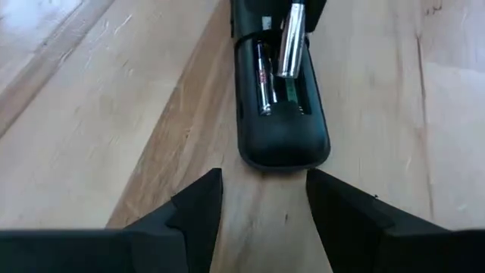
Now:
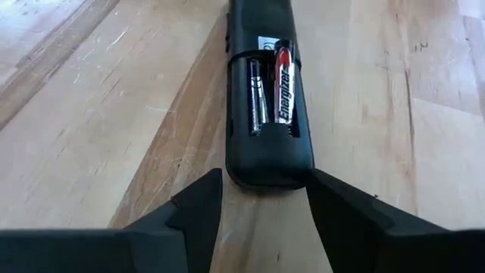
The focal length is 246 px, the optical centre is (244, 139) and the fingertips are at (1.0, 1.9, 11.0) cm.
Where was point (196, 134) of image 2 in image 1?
[204, 104]
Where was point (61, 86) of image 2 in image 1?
[74, 69]
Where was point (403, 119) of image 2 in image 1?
[414, 83]
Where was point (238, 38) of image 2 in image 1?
[242, 19]
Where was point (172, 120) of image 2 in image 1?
[180, 95]
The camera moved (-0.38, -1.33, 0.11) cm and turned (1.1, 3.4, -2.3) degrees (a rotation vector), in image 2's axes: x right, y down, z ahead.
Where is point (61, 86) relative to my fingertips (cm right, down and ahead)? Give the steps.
In image 1: (74, 69)
Lens distortion: small
Without the rotation = (74, 69) rotated by (-1.1, -3.4, 2.3) degrees = (56, 64)
Shift in y = 64 - 86 = -22 px
Pixels from centre = 64 - 139 = -75 px
Depth = (focal length · move down - pixels from centre · move ahead) / shift = (246 · (-1.33) - (-75) · 0.11) / (-22) = (-327.18 - (-8.25)) / (-22) = -318.93 / (-22) = 14.5 cm
Right of the camera ≈ -11.0 cm
Down from the camera ≈ -3.1 cm
From the fingertips = (right, down, depth) - fingertips = (-11.0, -3.1, 14.5) - (1.0, 1.9, 11.0) = (-12.0, -5.0, 3.5) cm
If I closed now, would that point be between the fingertips? no
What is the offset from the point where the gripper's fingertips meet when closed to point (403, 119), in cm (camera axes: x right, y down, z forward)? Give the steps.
In image 1: (414, 83)
Lens distortion: small
Without the rotation = (414, 83) rotated by (-1.1, -3.4, 2.3) degrees = (395, 96)
Shift in y = 96 - 119 = -23 px
Pixels from centre = 96 - 139 = -43 px
Depth = (focal length · move down - pixels from centre · move ahead) / shift = (246 · (-1.33) - (-43) · 0.11) / (-23) = (-327.18 - (-4.73)) / (-23) = -322.45 / (-23) = 14.0 cm
Right of the camera ≈ 9.2 cm
Down from the camera ≈ -1.1 cm
From the fingertips = (right, down, depth) - fingertips = (9.2, -1.1, 14.0) - (1.0, 1.9, 11.0) = (8.2, -3.0, 3.0) cm
If I closed now, would that point be between the fingertips? no
